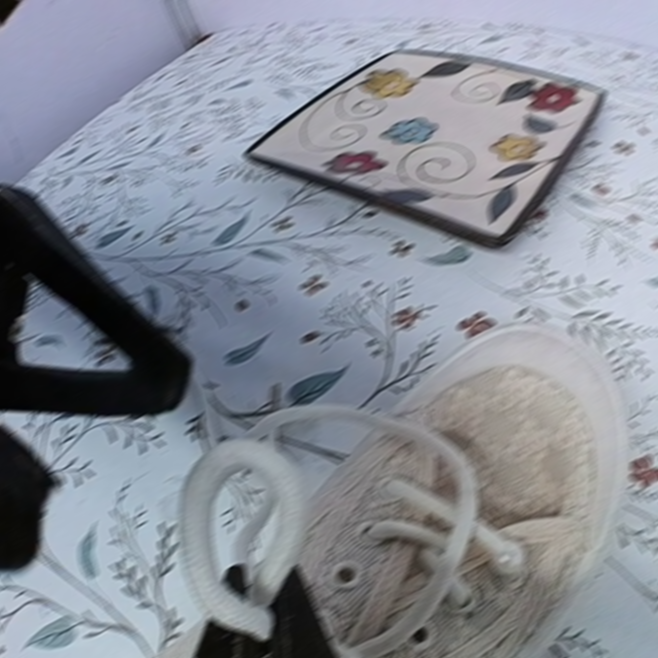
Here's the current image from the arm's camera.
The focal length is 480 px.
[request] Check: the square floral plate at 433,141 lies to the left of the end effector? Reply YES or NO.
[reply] NO
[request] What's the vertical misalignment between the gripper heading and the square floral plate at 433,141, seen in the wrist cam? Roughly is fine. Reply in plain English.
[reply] On the wrist cam picture, the square floral plate at 433,141 is away from where the fingers aim, vertically, by 3 inches up.
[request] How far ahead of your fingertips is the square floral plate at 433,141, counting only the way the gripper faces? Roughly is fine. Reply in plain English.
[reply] Along the tool axis, the square floral plate at 433,141 sits beyond the tool tip by 10 inches.
